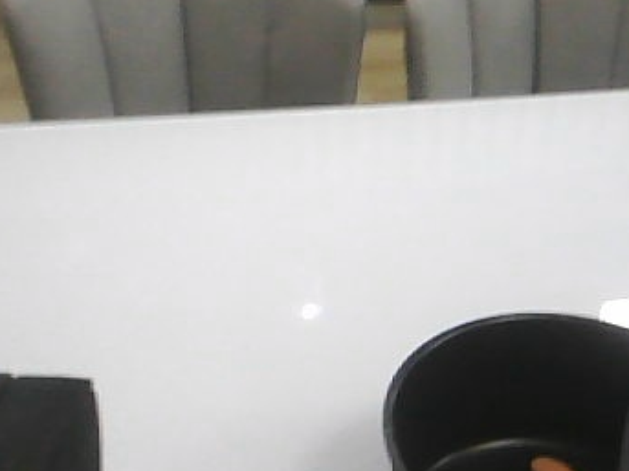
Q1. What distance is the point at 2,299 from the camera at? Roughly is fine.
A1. 62 cm

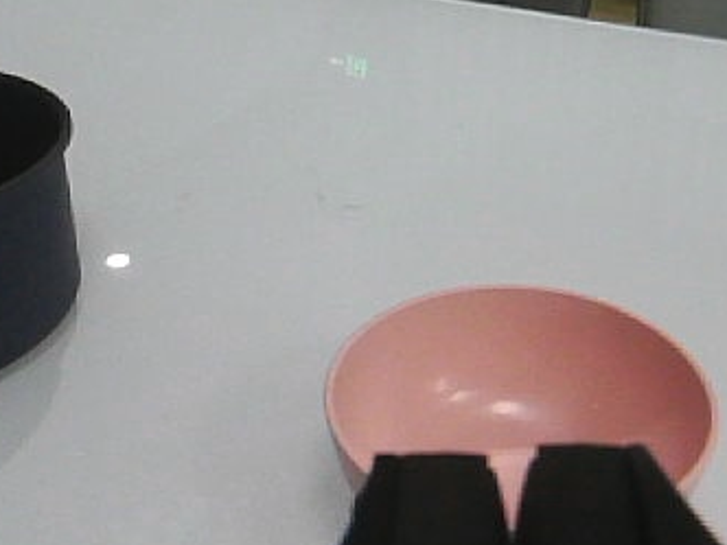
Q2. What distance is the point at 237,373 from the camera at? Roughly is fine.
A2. 47 cm

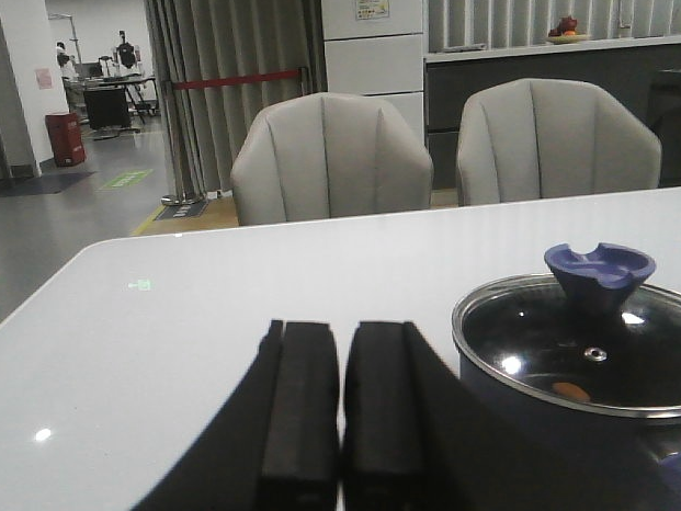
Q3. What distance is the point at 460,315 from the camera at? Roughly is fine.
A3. 38 cm

